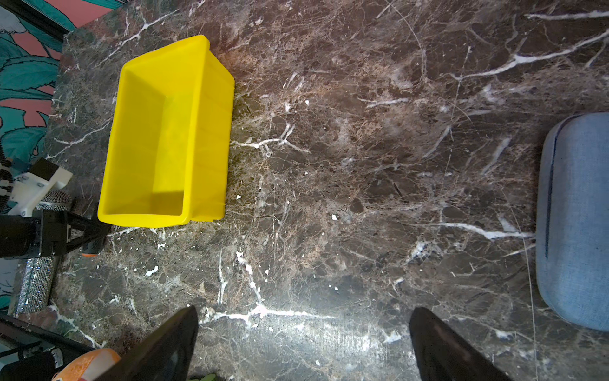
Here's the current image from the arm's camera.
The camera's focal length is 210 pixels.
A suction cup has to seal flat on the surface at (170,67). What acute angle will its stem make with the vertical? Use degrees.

Approx. 78°

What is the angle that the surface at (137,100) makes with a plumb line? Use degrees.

Approx. 7°

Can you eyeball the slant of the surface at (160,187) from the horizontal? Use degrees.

Approx. 5°

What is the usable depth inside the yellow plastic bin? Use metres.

Approx. 0.068 m

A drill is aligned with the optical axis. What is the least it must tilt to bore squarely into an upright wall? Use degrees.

Approx. 68°

